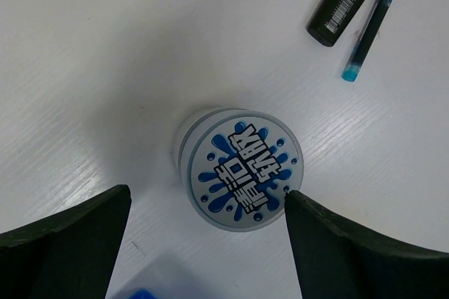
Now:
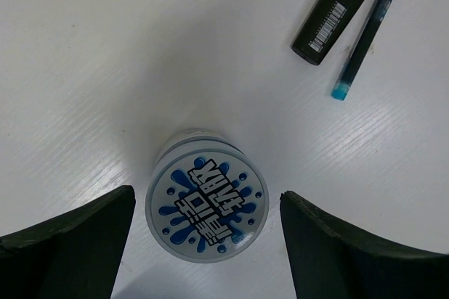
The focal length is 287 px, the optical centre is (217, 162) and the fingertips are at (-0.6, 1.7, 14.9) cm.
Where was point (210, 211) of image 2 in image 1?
[248, 177]
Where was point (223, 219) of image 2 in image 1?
[260, 186]
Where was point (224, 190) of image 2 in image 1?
[262, 156]
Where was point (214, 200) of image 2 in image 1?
[252, 166]
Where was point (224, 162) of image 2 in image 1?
[263, 127]
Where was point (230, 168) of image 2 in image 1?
[269, 134]
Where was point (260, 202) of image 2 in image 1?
[295, 168]
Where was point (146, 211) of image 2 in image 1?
[185, 178]
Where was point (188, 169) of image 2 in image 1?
[229, 134]
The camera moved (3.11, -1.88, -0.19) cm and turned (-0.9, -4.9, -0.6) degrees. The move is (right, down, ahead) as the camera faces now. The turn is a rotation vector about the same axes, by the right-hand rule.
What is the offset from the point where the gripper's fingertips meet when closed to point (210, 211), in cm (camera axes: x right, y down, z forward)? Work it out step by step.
Match in image 1: (248, 177)
Lens distortion: small
Corrected for the turn = (248, 177) rotated by (0.9, 4.9, 0.6) degrees = (273, 173)
Parallax in x = 273 − 210 = 63 px
Pixels from centre = 273 − 217 = 56 px
Depth = (focal length × move right − pixels from centre × move ahead) / parallax = (287 × 3.11 − 56 × (-0.19)) / 63 = (892.57 − (-10.64)) / 63 = 903.21 / 63 = 14.3 cm
Right of the camera = (x − centre x) × depth / focal length = (210 − 217) × 14.3 / 287 = -0.3 cm
Down from the camera = (y − centre y) × depth / focal length = (211 − 162) × 14.3 / 287 = 2.4 cm
From the fingertips = (right, down, depth) − fingertips = (-0.3, 2.4, 14.3) − (-0.6, 1.7, 14.9) = (0.3, 0.7, -0.6) cm
Between the fingers? yes
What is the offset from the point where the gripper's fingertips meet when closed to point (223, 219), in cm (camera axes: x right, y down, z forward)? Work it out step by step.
Match in image 1: (260, 186)
Lens distortion: small
Corrected for the turn = (260, 186) rotated by (0.9, 4.9, 0.6) degrees = (285, 182)
Parallax in x = 285 − 223 = 62 px
Pixels from centre = 285 − 217 = 68 px
Depth = (focal length × move right − pixels from centre × move ahead) / parallax = (287 × 3.11 − 68 × (-0.19)) / 62 = (892.57 − (-12.92)) / 62 = 905.49 / 62 = 14.6 cm
Right of the camera = (x − centre x) × depth / focal length = (223 − 217) × 14.6 / 287 = 0.3 cm
Down from the camera = (y − centre y) × depth / focal length = (219 − 162) × 14.6 / 287 = 2.9 cm
From the fingertips = (right, down, depth) − fingertips = (0.3, 2.9, 14.6) − (-0.6, 1.7, 14.9) = (0.9, 1.2, -0.3) cm
Between the fingers? yes
